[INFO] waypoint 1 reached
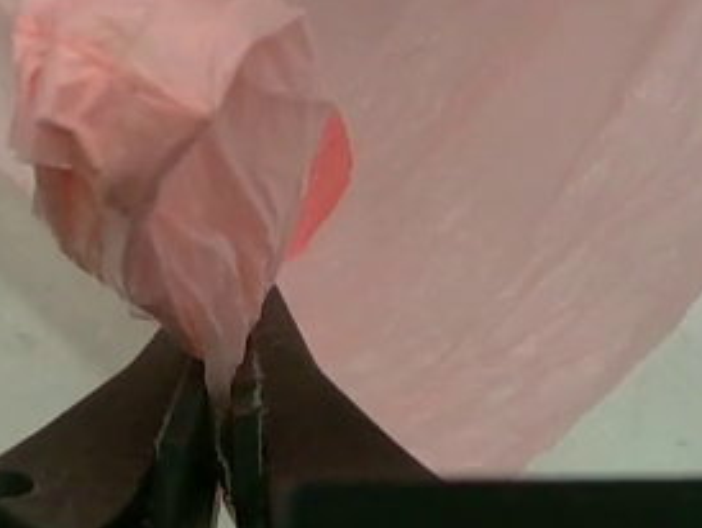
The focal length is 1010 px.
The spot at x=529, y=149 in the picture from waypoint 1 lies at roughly 11.1 inches from the camera.
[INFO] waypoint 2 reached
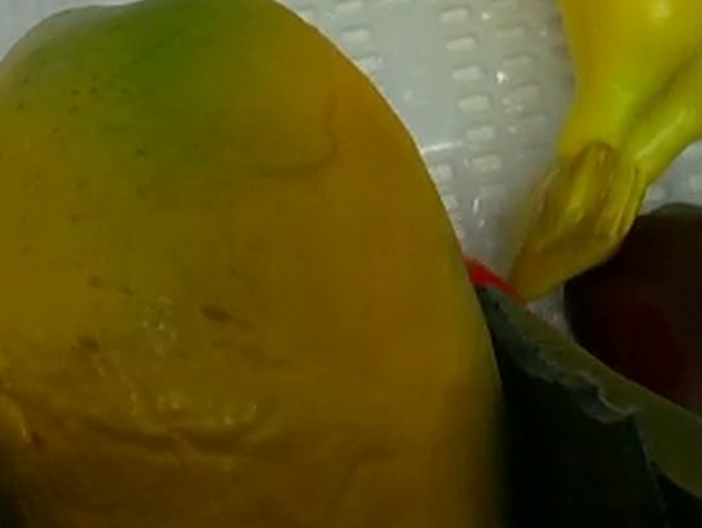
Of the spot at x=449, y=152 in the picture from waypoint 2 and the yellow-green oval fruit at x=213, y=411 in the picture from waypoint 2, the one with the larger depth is the spot at x=449, y=152 in the picture from waypoint 2.
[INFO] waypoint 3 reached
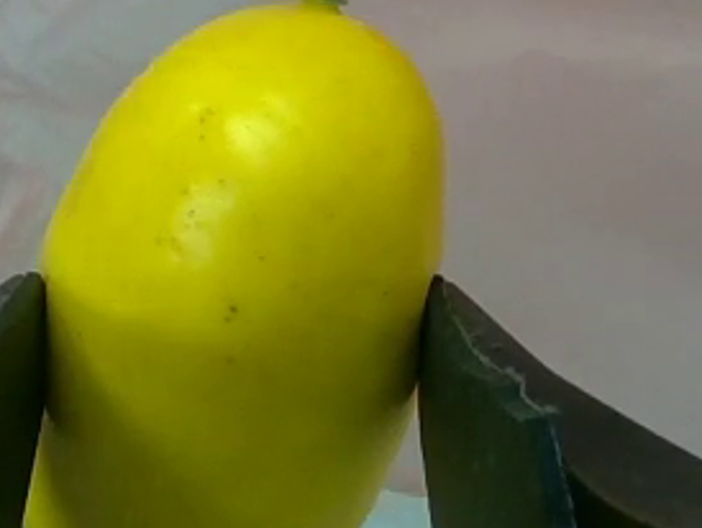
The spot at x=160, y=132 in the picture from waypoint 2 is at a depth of 3.9 inches.
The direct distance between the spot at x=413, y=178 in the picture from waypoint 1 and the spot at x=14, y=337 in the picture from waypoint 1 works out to 4.6 inches.
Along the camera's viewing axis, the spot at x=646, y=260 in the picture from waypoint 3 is 11.0 inches out.
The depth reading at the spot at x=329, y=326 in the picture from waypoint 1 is 10.5 inches.
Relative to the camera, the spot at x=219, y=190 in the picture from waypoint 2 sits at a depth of 3.8 inches.
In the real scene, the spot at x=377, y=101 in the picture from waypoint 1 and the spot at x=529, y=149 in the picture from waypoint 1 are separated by 1.8 inches, point to point.
